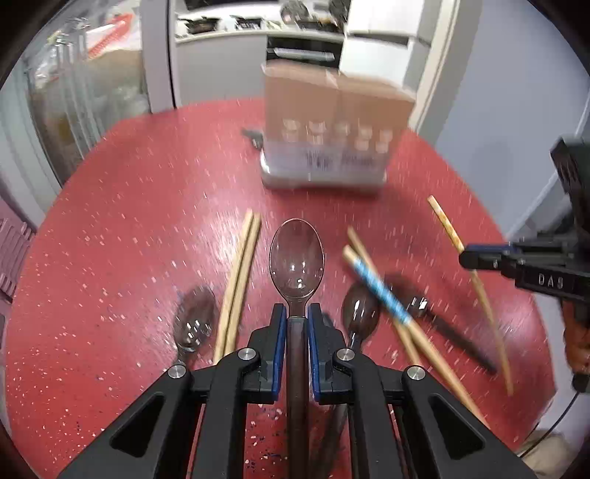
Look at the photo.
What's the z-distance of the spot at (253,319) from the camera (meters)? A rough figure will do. 0.16
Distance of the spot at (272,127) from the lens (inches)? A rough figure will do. 8
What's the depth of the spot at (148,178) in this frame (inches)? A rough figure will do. 10
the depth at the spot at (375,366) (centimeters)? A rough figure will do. 7
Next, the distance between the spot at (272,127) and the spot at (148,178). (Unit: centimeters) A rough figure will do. 19
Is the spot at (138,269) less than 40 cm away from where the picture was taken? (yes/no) Yes
